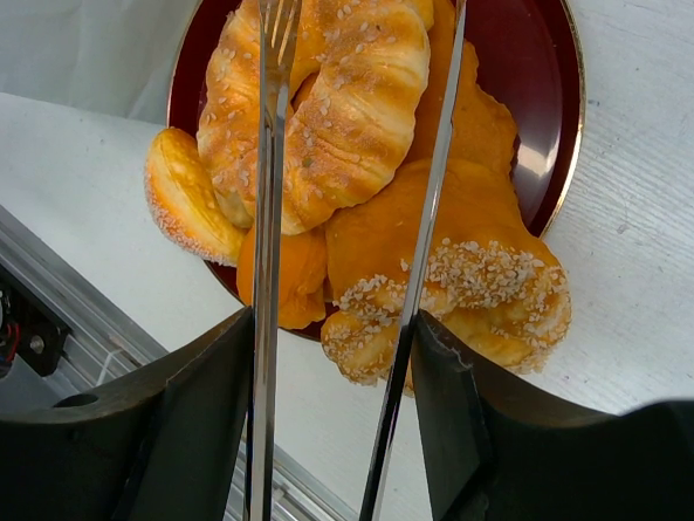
What is the depth value of the bun at 342,96? (Unit: inches) Tell me briefly.
About 8.3 inches.
How far is pixel 242,156 from me, looking through this camera? (Unit: inches) Tell me briefly.
Roughly 9.8 inches.
Give the depth of pixel 636,206 relative to the camera. (Unit: inches) Tell me briefly.
Maybe 10.6 inches.
whats closer to the camera pixel 290,286 or pixel 64,245
Tell me briefly.
Pixel 290,286 is nearer.
How far is pixel 121,25 from me, looking through this camera? (Unit: inches) Tell me briefly.
It's 12.3 inches away.
